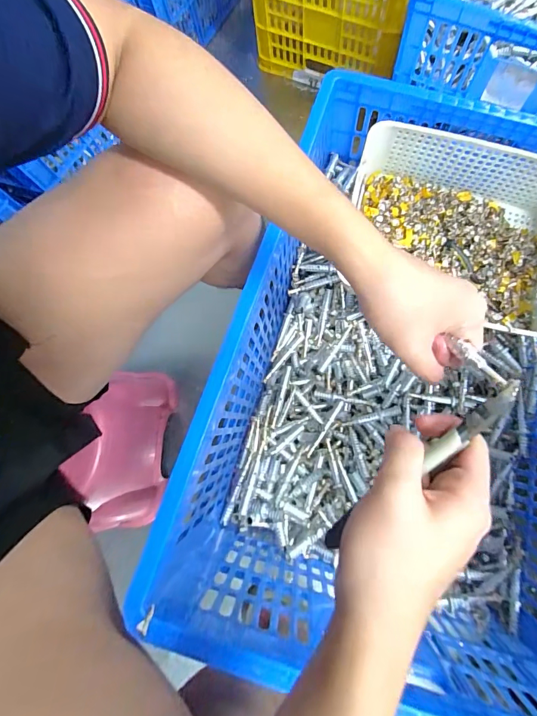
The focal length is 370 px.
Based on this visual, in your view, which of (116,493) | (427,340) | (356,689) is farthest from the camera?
(116,493)

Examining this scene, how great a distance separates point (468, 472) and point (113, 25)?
369 millimetres

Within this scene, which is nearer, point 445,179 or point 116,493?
point 445,179

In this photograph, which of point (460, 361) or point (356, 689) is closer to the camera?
point (356, 689)

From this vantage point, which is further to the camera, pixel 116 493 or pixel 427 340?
pixel 116 493

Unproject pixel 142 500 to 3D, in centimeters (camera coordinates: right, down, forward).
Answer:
(-20.8, 22.5, 75.7)

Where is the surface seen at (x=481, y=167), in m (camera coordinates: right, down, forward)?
(0.332, -0.301, 0.484)

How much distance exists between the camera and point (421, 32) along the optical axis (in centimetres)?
52.0

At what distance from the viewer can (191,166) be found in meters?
0.269

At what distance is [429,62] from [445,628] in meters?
0.920

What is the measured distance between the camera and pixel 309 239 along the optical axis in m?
0.262

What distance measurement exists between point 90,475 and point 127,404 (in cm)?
12.0

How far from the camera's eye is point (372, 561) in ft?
0.689

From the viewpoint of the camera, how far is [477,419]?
0.225 metres

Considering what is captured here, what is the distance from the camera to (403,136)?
472mm

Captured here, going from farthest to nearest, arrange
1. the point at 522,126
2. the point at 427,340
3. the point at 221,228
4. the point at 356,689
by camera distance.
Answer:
the point at 522,126
the point at 221,228
the point at 427,340
the point at 356,689

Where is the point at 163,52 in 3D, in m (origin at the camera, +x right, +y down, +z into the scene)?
(-0.070, -0.209, 0.224)

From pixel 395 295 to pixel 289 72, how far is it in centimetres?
100.3

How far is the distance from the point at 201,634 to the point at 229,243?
13.50 inches

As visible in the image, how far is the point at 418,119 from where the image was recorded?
0.457m

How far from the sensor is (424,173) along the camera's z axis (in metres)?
0.540

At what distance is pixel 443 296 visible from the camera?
24.6cm

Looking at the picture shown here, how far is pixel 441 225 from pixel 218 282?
14.71 inches
